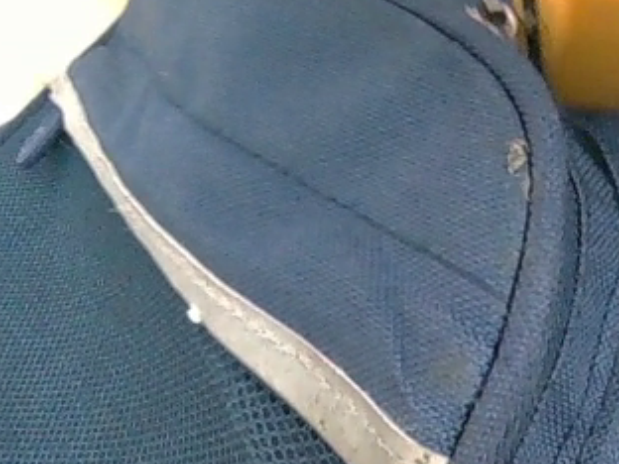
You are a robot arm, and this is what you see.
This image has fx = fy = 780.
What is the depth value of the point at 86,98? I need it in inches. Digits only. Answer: 7.0
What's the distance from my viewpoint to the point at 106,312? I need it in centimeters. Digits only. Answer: 18.4
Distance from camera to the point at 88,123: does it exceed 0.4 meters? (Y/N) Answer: N.
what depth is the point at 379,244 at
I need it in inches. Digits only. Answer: 4.3
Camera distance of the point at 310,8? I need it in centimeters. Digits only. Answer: 12.6
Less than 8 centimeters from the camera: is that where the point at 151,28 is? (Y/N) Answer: N.
